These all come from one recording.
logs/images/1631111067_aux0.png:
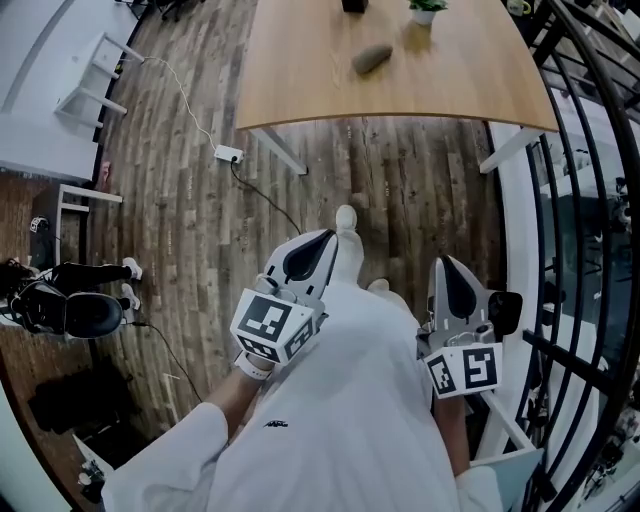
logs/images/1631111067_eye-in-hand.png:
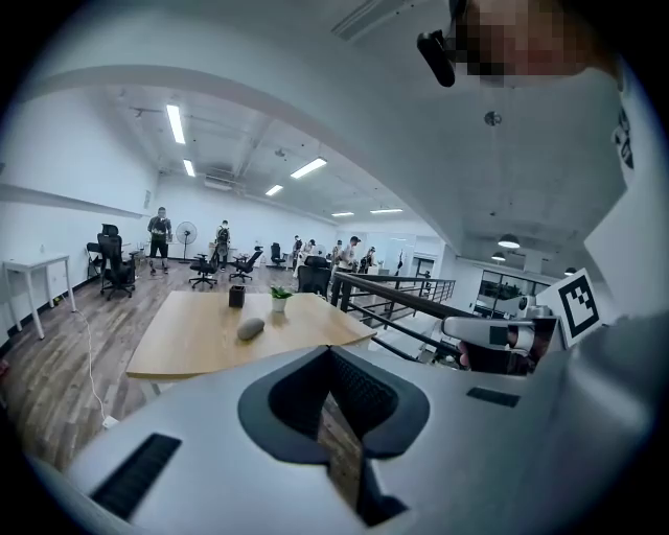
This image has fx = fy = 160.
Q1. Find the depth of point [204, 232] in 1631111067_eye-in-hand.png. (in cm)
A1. Somewhere near 423 cm.

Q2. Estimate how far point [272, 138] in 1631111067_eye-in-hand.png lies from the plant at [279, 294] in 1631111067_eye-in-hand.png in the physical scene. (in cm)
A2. roughly 385 cm

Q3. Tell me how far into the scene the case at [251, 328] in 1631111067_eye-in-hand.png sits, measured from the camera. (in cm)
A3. 64 cm, roughly.

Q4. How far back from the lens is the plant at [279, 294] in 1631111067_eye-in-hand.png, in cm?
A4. I'd say 95 cm.

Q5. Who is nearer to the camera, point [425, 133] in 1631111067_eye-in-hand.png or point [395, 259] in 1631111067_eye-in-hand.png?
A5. Point [425, 133] in 1631111067_eye-in-hand.png, I think.

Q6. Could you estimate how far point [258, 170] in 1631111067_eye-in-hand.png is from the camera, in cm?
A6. It's about 447 cm away.

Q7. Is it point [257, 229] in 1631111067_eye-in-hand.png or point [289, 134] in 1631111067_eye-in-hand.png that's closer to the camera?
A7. Looks like point [289, 134] in 1631111067_eye-in-hand.png.

